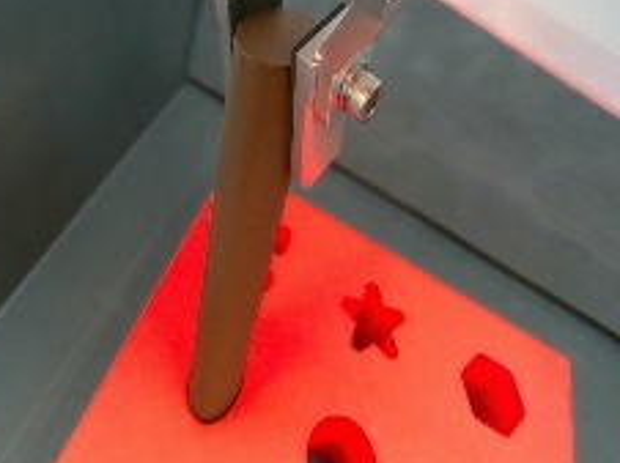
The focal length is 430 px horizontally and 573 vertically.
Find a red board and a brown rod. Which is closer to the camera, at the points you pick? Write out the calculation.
Red board: pixel (448, 431), depth ~ 21.8 cm
Brown rod: pixel (256, 152), depth ~ 12.3 cm
Depths: 12.3 < 21.8
Answer: brown rod
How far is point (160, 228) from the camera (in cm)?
31.8
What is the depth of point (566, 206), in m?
0.325
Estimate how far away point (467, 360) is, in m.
0.243
